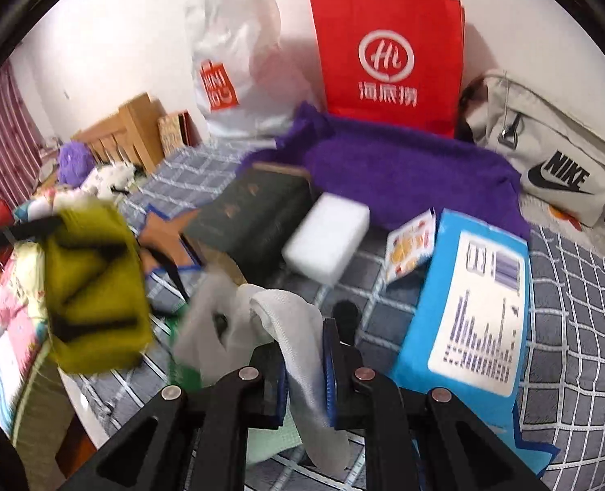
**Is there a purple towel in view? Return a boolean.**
True

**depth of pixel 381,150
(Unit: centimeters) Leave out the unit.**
36

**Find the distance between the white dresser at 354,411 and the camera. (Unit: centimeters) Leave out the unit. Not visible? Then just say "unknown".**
unknown

